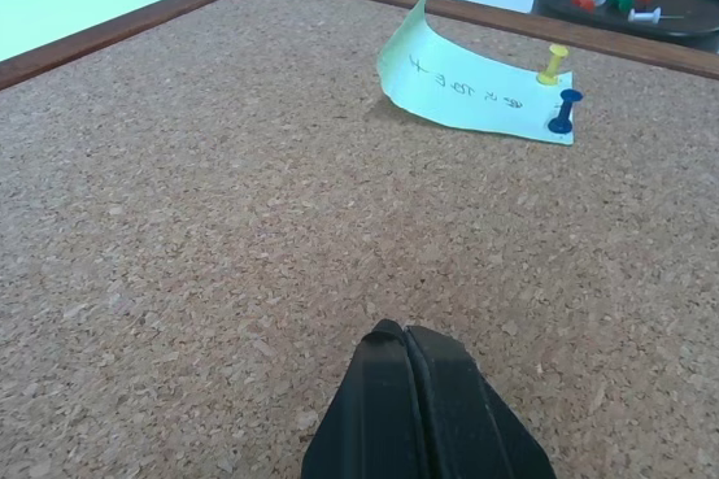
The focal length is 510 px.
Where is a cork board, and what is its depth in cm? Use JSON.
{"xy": [190, 210], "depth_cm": 14.1}
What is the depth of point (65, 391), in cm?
10.2
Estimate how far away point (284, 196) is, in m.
0.14
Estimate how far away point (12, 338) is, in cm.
11.1
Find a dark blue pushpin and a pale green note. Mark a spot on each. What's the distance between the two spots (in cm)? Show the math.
Dark blue pushpin: at (571, 96), depth ≈ 16.2 cm
Pale green note: at (435, 79), depth ≈ 18.7 cm
Difference in the image plane ≈ 4.3 cm
Depth difference = 18.7 − 16.2 = 2.5 cm
Total distance = √(difference in the image plane² + depth difference²) = √(4.3² + 2.5²) = 5.0 cm
